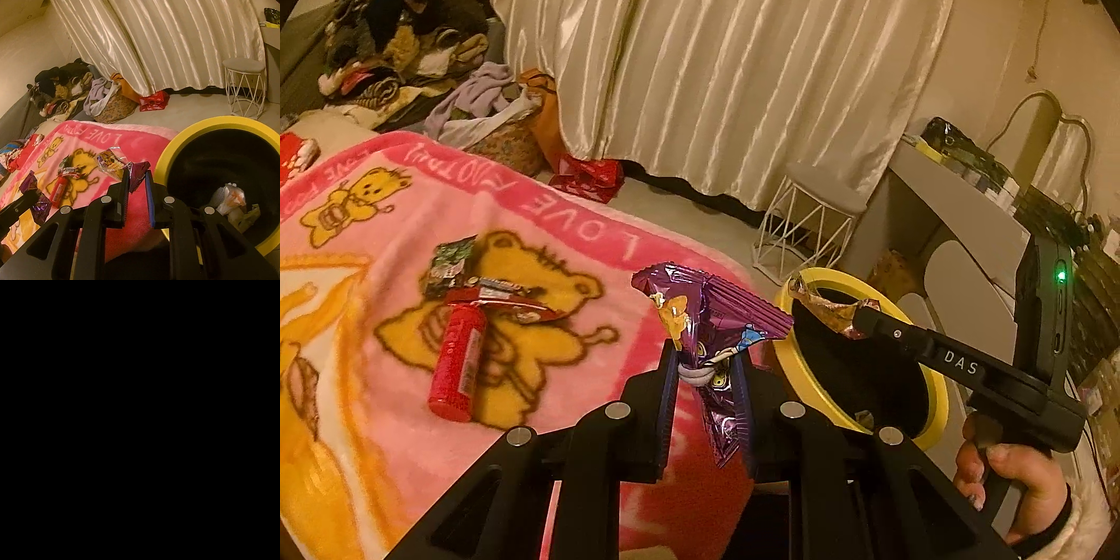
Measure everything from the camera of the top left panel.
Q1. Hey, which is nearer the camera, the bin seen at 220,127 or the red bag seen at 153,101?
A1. bin

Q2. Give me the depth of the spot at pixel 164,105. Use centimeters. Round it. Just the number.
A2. 142

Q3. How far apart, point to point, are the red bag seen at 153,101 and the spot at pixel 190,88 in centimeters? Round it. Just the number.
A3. 45

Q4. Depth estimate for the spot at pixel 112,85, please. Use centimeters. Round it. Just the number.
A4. 140

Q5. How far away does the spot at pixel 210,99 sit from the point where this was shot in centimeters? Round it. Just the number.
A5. 117

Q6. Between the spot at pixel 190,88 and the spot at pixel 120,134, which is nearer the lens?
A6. spot at pixel 120,134

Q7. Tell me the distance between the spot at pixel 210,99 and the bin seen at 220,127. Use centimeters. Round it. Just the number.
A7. 115

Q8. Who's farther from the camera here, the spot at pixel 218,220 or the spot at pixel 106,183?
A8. spot at pixel 106,183

